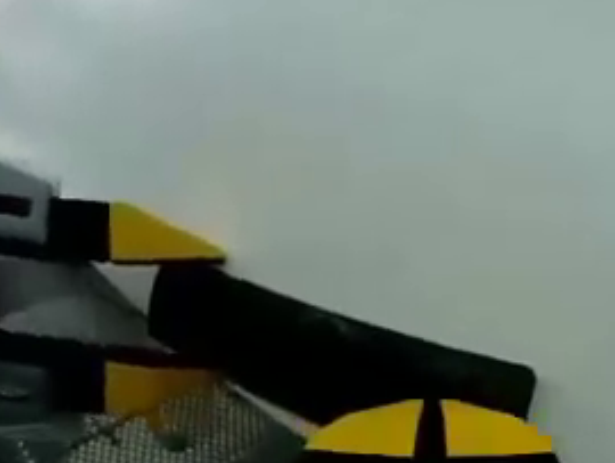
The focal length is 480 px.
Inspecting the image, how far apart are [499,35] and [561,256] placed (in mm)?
76

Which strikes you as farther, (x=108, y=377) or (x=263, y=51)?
(x=263, y=51)

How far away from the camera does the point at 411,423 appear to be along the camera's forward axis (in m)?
0.093

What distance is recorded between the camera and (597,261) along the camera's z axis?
0.119 metres

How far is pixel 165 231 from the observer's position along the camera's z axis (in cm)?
17.3

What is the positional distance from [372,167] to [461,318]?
0.059 m

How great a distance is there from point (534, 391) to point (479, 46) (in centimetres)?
11.2

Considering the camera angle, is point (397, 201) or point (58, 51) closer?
point (397, 201)

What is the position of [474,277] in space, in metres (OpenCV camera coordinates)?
(0.050, 0.015, 0.140)

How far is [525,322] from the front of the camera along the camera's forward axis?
0.130 m

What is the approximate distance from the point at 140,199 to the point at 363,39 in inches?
5.35

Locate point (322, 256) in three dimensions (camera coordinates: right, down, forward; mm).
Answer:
(5, 9, 171)

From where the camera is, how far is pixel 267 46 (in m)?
0.198

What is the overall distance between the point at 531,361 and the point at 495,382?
15mm

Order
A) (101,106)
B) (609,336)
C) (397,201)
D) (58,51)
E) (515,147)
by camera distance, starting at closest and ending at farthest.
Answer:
(609,336) < (515,147) < (397,201) < (101,106) < (58,51)

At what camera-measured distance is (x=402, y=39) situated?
0.162m

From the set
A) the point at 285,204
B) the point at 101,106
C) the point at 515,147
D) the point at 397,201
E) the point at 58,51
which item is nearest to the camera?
the point at 515,147

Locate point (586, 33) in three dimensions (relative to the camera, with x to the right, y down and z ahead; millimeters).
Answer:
(87, -63, 124)

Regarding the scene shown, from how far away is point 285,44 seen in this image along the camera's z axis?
0.632 feet

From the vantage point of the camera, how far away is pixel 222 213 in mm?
201

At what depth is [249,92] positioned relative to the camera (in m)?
0.201

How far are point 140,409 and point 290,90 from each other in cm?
13.5

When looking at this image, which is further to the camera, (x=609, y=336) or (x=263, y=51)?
(x=263, y=51)
